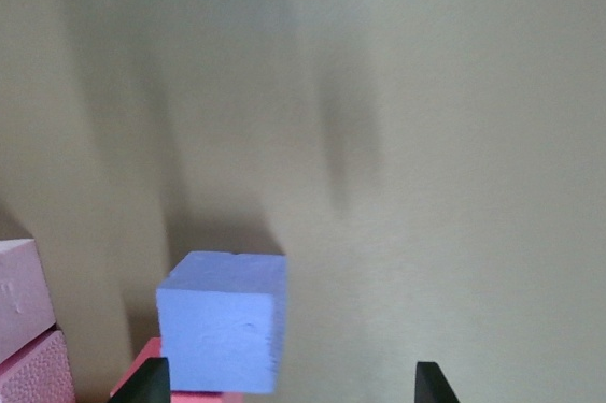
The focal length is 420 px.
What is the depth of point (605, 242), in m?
0.26
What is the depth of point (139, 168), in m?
0.25
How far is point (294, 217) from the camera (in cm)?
25.6
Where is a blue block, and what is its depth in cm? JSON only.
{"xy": [222, 300], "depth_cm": 18.8}
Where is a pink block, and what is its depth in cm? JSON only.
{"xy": [11, 303], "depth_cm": 24.1}
